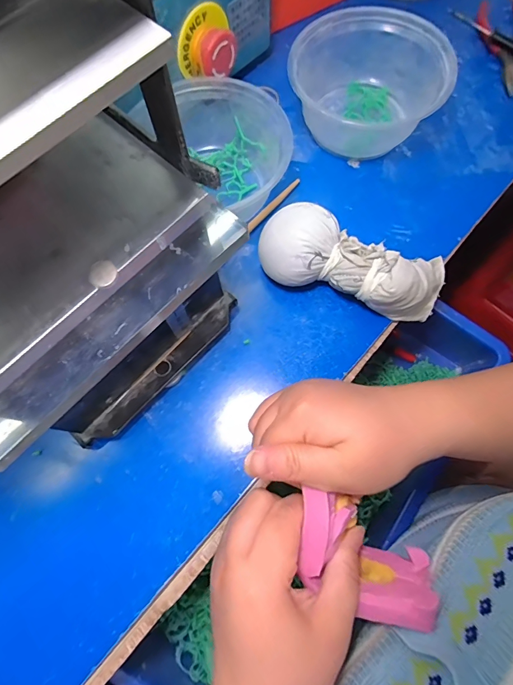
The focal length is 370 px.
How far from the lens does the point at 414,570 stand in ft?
0.744

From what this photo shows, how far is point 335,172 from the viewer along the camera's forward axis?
35.5cm

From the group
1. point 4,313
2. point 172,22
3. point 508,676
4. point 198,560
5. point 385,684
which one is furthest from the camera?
point 172,22

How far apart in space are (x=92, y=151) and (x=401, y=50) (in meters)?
0.317

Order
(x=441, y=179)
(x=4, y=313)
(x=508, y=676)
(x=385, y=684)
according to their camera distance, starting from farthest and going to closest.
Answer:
(x=441, y=179), (x=385, y=684), (x=508, y=676), (x=4, y=313)

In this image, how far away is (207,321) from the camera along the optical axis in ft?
0.965

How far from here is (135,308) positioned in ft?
0.481

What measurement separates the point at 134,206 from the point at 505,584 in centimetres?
26.9

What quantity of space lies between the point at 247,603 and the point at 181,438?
126 millimetres

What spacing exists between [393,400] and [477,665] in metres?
0.131

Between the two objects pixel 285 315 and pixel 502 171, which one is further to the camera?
pixel 502 171

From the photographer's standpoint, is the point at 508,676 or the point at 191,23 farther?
the point at 191,23

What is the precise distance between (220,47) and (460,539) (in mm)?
405

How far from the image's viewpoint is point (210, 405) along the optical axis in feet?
0.950

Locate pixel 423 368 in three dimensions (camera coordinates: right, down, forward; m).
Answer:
(0.192, 0.030, 0.430)

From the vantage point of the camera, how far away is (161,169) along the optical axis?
0.173 m

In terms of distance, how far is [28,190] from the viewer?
0.550 feet

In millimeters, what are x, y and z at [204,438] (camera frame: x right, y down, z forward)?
(-39, 72, 281)

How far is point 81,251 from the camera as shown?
0.520 feet

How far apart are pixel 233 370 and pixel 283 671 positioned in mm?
182

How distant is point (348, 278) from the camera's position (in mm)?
279

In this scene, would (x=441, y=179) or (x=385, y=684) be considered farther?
(x=441, y=179)

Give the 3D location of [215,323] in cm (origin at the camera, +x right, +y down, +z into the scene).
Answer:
(-3.2, -1.5, 29.2)
